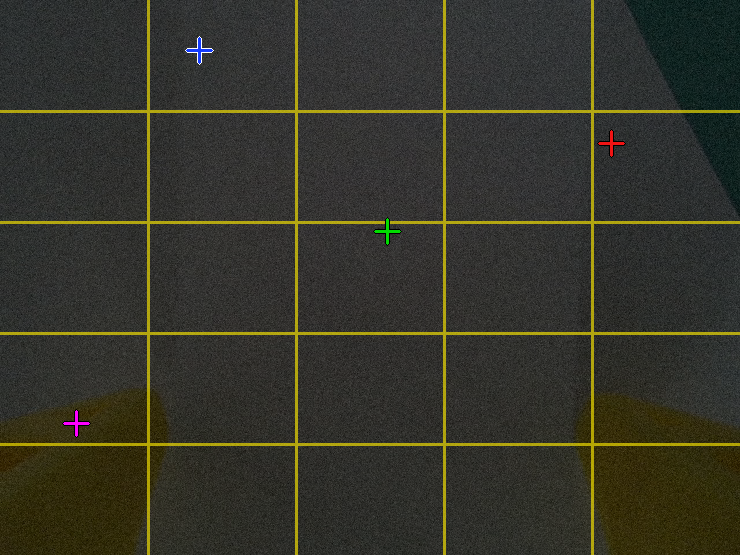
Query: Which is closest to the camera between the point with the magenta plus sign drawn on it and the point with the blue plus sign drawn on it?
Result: The point with the magenta plus sign drawn on it
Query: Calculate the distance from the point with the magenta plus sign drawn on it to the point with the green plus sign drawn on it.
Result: Approx. 2.6 inches
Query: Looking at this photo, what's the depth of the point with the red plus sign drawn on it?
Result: Approx. 3.8 inches
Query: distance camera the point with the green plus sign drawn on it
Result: Approx. 3.8 inches
